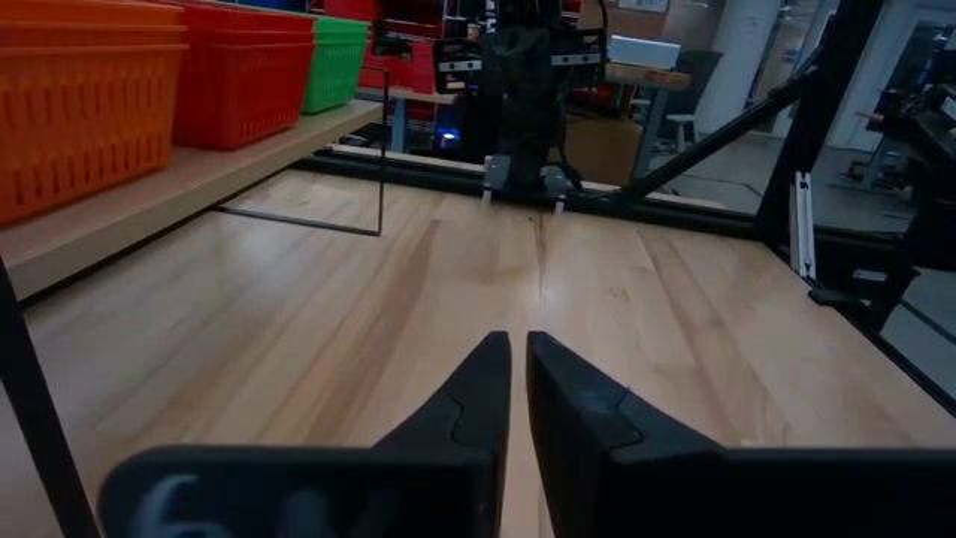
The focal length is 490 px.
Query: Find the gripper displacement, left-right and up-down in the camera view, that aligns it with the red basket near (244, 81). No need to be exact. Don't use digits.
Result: fourteen centimetres left, six centimetres up
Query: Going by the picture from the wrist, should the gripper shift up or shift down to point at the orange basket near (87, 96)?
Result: up
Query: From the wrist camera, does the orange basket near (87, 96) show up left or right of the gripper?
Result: left
